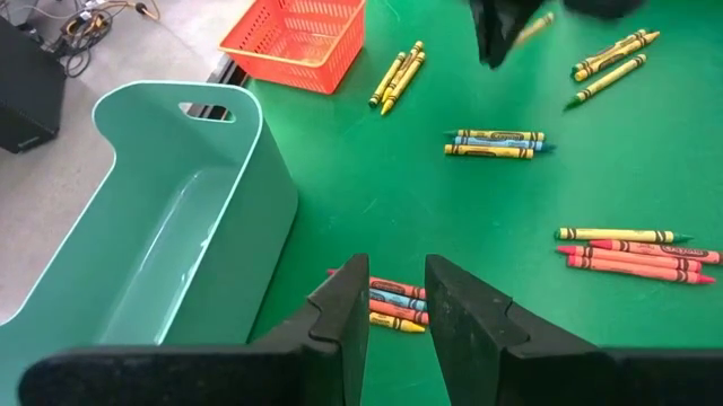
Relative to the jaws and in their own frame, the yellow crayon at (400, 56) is 3 centimeters right, 7 centimeters up and 36 centimeters forward.
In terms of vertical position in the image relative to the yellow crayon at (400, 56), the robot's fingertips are further down.
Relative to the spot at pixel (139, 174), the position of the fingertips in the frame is lower.
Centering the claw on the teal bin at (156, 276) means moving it 22 centimeters left and 14 centimeters down.
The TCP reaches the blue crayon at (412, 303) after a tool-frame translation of 3 centimeters right, 12 centimeters down and 15 centimeters forward.
